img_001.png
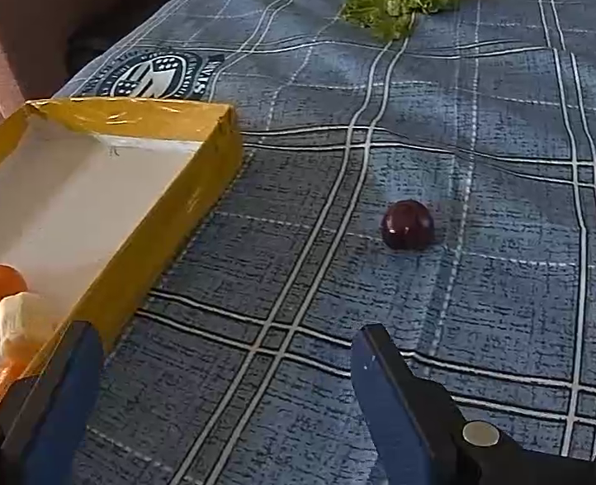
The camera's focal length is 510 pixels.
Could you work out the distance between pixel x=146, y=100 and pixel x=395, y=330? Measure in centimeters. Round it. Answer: ~25 cm
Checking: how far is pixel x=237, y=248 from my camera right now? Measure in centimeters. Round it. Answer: ~30 cm
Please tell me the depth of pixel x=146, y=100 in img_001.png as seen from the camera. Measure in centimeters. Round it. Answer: ~36 cm
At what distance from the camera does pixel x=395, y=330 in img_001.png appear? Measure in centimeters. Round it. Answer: ~24 cm
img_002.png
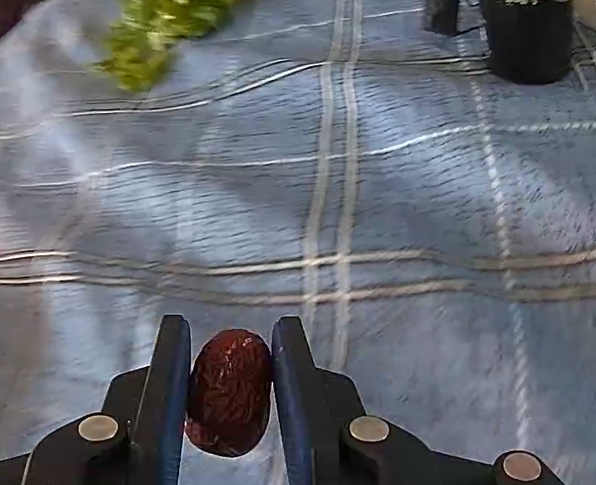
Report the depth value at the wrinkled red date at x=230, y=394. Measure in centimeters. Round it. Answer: ~11 cm
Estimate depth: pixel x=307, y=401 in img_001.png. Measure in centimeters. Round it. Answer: ~22 cm
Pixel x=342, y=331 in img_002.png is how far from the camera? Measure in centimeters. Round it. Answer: ~20 cm
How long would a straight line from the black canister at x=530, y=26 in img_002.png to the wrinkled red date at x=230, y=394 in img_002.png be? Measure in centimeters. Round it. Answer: ~24 cm
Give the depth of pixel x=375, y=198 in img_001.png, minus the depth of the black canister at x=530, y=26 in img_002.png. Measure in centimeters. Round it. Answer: 7 cm
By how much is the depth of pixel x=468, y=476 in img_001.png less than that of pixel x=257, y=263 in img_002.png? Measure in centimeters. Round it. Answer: 16 cm
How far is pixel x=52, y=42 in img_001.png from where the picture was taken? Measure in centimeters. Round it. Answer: ~130 cm
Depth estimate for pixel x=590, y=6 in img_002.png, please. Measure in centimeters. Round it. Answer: ~25 cm
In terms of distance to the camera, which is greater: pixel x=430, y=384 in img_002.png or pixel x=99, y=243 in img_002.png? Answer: pixel x=99, y=243 in img_002.png
